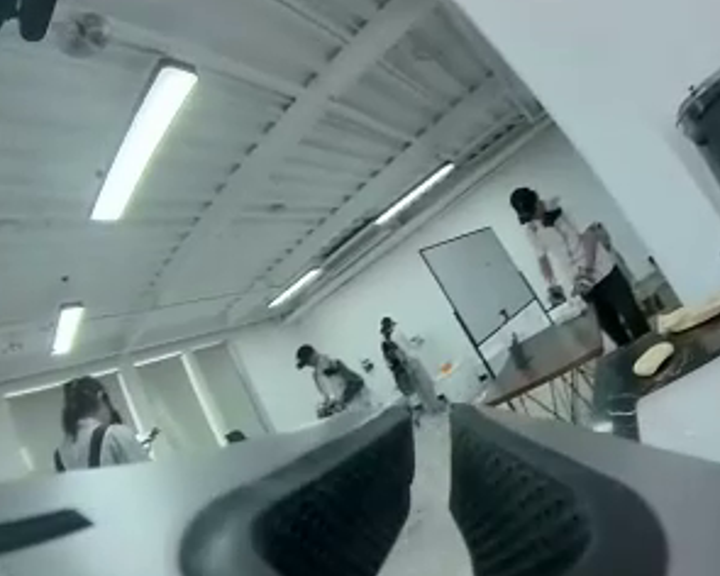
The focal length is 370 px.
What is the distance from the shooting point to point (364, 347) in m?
5.36

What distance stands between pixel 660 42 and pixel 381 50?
1617 millimetres

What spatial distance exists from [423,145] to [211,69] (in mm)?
2636

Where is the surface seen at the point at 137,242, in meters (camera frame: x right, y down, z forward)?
(-2.111, -0.367, 3.294)

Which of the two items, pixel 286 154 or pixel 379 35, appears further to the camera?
pixel 286 154

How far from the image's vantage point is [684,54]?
996 millimetres

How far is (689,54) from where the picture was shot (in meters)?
0.98

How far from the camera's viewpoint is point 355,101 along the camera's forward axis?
278.3cm

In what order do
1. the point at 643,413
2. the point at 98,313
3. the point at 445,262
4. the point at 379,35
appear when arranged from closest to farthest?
the point at 643,413 < the point at 379,35 < the point at 445,262 < the point at 98,313

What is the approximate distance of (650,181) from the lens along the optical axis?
1037mm

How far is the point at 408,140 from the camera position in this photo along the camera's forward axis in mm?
3758

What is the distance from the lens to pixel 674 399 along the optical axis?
50.1 cm

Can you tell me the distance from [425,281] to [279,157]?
286.4 cm

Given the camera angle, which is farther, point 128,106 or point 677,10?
point 128,106

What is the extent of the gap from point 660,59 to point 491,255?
2.72 m

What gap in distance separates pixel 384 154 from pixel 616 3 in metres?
2.94

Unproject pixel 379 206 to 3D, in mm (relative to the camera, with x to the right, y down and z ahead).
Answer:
(241, -1052, 4664)

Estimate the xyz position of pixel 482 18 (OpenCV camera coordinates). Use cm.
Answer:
(48.7, -111.9, 122.0)

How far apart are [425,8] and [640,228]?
5.810ft

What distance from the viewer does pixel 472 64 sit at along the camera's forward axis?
2910mm

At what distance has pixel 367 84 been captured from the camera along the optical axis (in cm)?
264.7

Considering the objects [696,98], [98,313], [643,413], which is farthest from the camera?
[98,313]

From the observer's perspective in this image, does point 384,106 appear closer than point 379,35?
No
